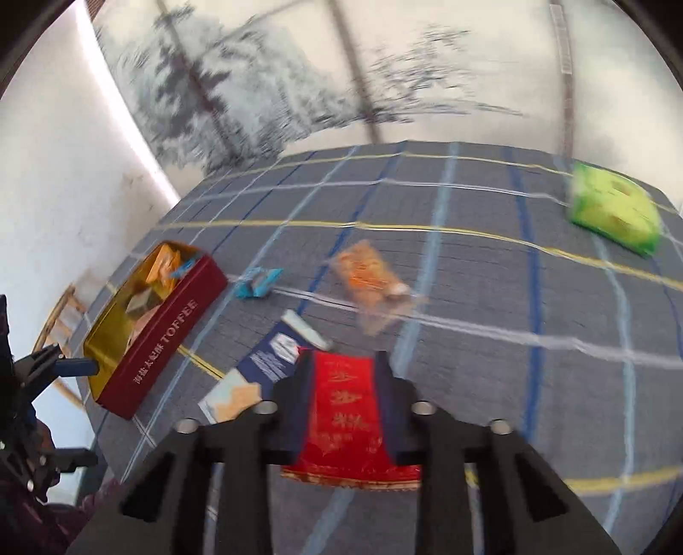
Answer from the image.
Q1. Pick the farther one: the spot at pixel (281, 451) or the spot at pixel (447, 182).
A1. the spot at pixel (447, 182)

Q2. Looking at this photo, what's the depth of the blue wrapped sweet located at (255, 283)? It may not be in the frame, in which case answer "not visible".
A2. 10.0 inches

